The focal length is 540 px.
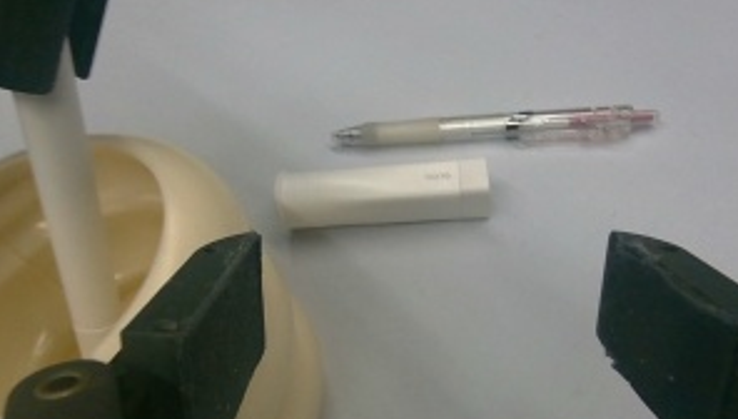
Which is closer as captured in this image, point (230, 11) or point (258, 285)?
point (258, 285)

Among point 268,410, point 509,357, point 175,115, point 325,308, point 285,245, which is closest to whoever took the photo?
point 268,410

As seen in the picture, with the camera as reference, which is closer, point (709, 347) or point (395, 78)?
point (709, 347)

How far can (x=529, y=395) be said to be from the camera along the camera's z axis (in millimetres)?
179

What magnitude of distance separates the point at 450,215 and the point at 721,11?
190mm

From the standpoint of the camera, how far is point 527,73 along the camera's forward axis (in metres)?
0.278

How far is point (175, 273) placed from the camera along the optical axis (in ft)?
0.283

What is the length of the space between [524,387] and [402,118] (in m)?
0.148

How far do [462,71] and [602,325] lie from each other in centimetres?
20.8

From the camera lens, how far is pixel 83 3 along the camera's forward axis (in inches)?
4.74

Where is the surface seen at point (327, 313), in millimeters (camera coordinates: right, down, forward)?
(-16, 41, 215)

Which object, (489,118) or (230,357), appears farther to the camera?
(489,118)

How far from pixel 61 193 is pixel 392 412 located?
123mm

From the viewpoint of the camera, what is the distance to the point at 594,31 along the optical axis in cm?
28.9

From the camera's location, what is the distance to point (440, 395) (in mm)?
185

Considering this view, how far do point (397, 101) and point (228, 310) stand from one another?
0.219 metres

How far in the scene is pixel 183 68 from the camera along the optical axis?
344mm

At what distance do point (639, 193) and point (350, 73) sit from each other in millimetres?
165

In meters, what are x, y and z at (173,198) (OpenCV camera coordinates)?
(-0.046, -0.003, 0.130)

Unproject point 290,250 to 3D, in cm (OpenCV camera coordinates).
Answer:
(-3.4, 1.8, 23.8)

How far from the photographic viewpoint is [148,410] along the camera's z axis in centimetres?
6.8

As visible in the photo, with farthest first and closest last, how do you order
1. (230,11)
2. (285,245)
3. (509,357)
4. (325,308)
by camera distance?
(230,11), (285,245), (325,308), (509,357)

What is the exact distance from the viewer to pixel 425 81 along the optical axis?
0.291 m
